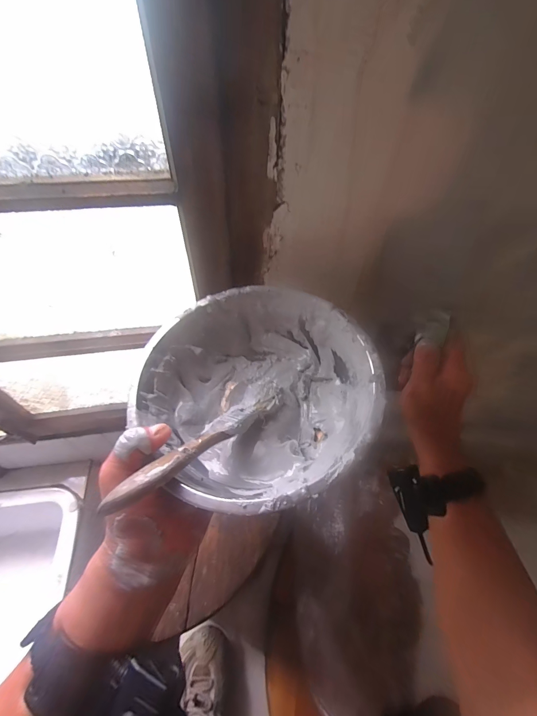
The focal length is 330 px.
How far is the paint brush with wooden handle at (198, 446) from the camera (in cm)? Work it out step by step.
Edges: (97, 512), (278, 393)
Real size ≈ 16.6 cm
Size in pixels = √((278 − 97)² + (512 − 393)²) = 217 px
Depth = focal length × real size ÷ size in pixels = 330 × 16.6 ÷ 217 = 25.2 cm
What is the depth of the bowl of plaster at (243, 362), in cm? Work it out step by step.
Edges: (128, 400), (385, 400)
Real size ≈ 23.2 cm
Size in pixels = 385 − 128 = 257 px
Depth = focal length × real size ÷ size in pixels = 330 × 23.2 ÷ 257 = 29.8 cm
